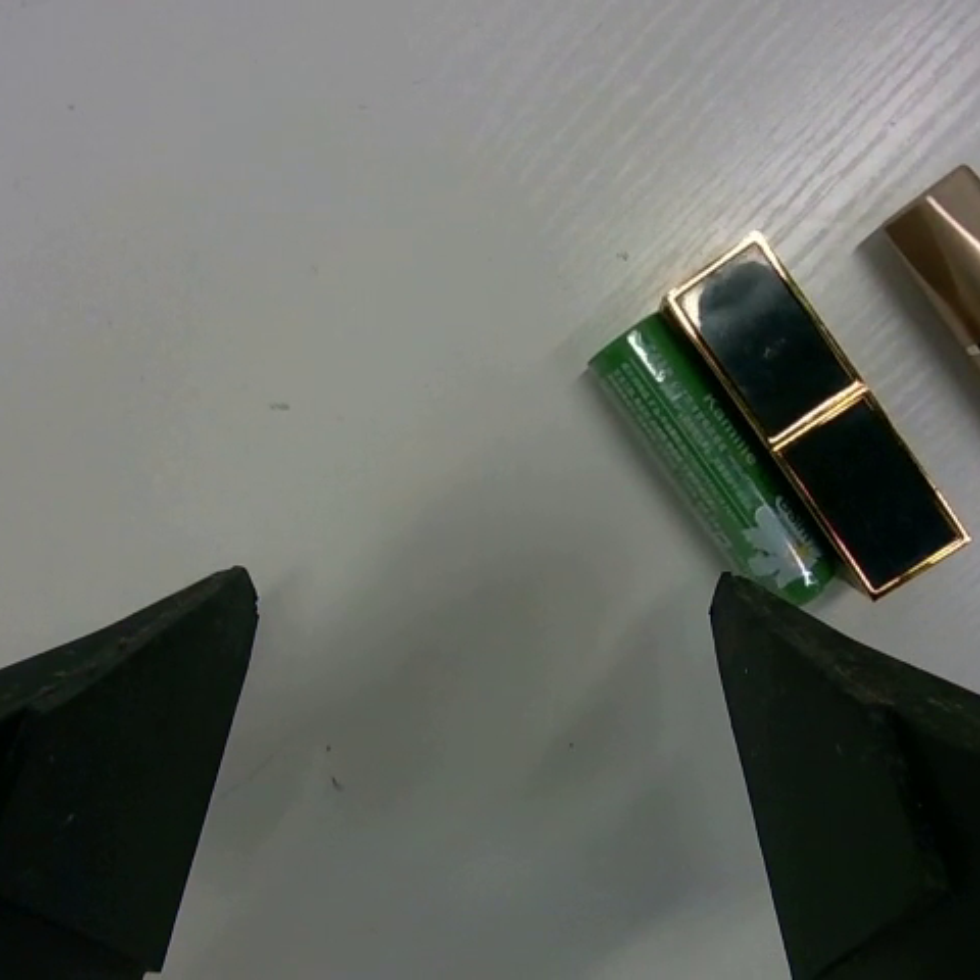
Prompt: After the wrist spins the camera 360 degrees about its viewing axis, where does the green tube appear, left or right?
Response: Right.

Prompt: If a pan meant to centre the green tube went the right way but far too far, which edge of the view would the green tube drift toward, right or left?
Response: Left.

